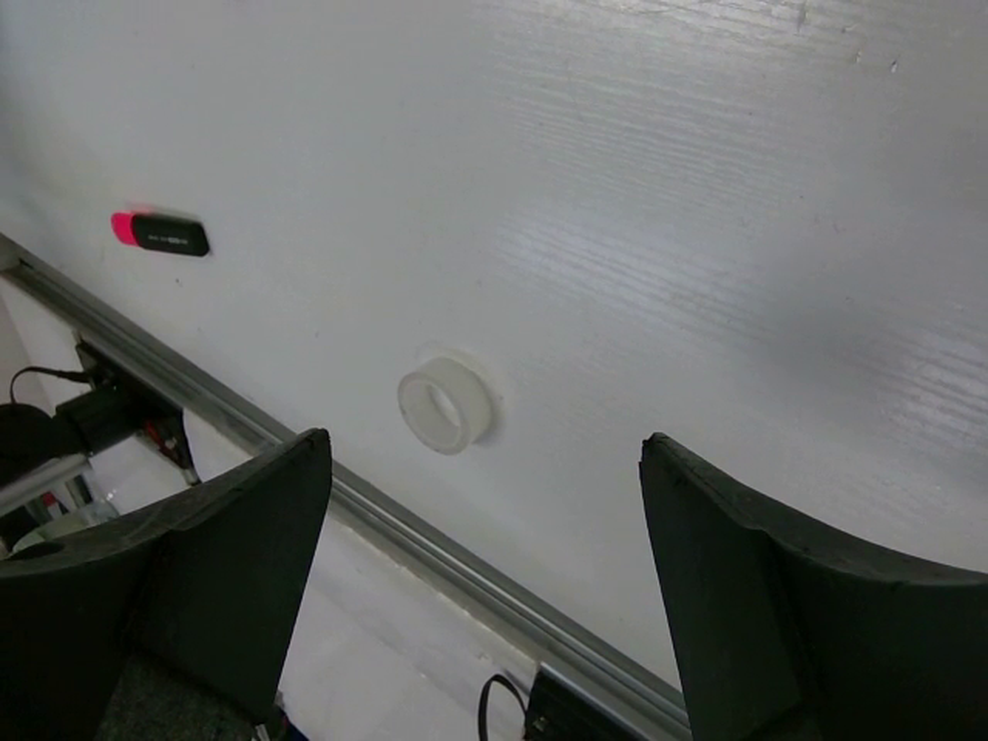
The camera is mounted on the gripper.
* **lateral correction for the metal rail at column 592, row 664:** right
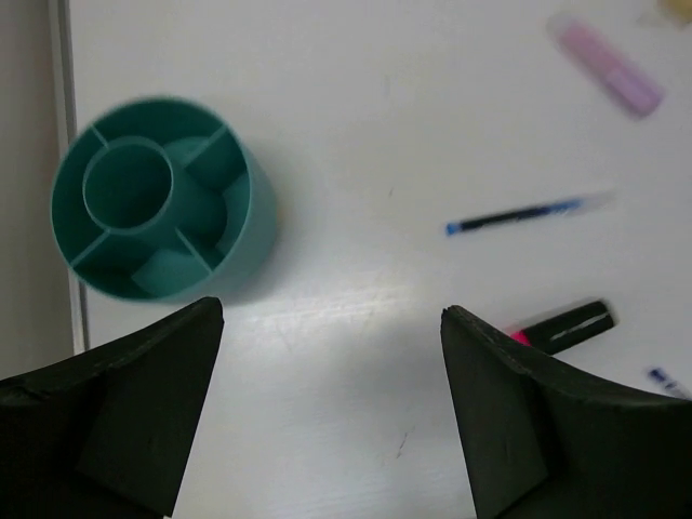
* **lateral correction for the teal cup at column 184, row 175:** left
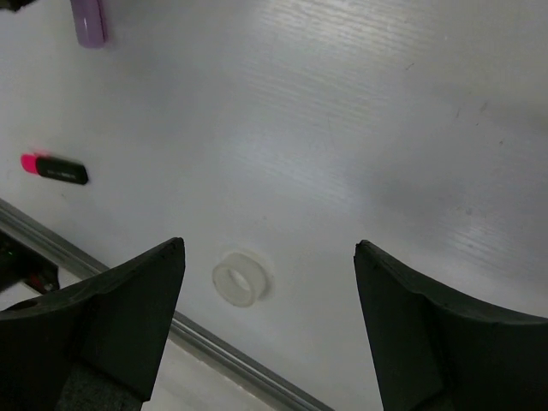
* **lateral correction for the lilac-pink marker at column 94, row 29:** left
